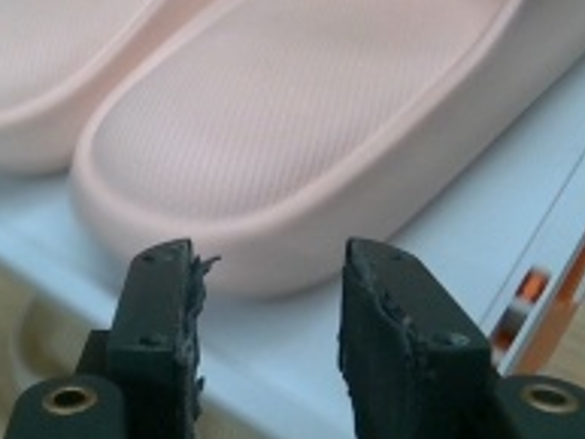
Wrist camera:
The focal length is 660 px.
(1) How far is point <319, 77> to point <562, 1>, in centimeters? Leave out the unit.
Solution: 6.3
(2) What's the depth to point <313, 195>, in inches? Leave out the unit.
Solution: 6.0
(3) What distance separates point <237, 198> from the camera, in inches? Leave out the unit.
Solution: 6.4
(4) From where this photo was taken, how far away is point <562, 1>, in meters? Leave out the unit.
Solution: 0.179
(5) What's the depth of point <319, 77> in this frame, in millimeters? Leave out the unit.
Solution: 189
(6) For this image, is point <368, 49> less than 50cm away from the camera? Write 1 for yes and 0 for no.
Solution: 1
